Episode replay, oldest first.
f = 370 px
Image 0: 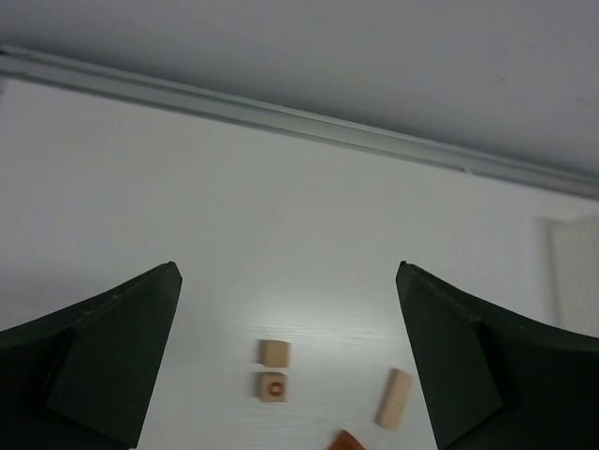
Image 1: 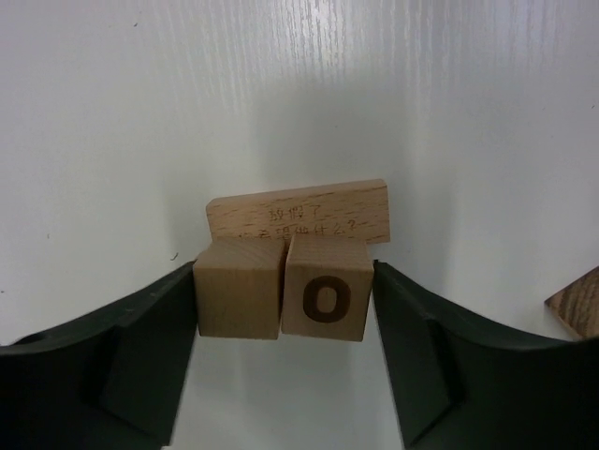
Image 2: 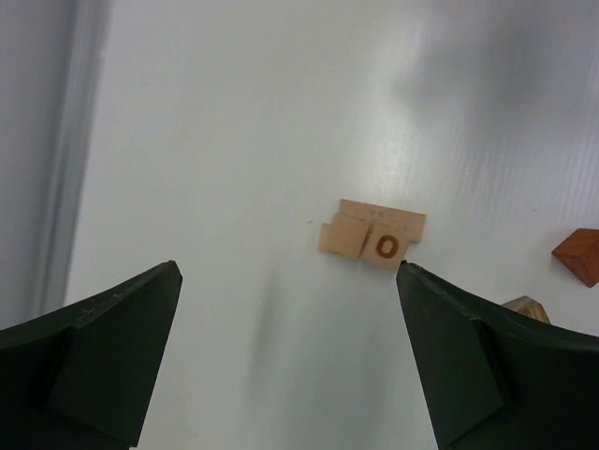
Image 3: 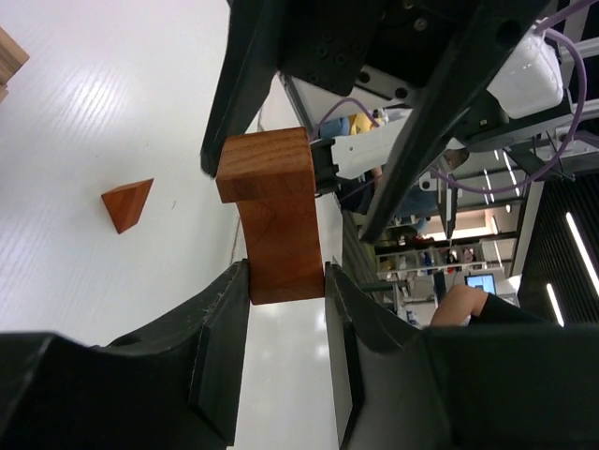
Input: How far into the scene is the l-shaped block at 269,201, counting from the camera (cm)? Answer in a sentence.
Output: It's about 12.7 centimeters away.
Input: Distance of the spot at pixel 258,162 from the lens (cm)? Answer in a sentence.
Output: That's 11.6 centimeters.
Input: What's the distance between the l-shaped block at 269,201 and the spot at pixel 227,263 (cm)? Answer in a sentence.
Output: I'd say 43.2 centimeters.
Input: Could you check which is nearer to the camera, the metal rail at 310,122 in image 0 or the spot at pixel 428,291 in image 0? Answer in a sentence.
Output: The spot at pixel 428,291 in image 0 is in front.
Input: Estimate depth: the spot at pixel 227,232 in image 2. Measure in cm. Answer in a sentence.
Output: The spot at pixel 227,232 in image 2 sits about 36.2 centimeters away.
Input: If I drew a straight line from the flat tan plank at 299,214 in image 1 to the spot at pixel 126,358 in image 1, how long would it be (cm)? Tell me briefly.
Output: Best guess: 8.4 centimeters.
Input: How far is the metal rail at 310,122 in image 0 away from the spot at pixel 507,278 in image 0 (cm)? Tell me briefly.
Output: Straight line: 41.0 centimeters.
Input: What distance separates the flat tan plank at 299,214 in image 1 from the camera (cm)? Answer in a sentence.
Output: That's 15.0 centimeters.
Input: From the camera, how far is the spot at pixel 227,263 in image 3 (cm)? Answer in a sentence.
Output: I'd estimate 54.3 centimeters.
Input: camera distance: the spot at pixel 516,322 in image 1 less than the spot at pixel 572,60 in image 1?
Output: nope
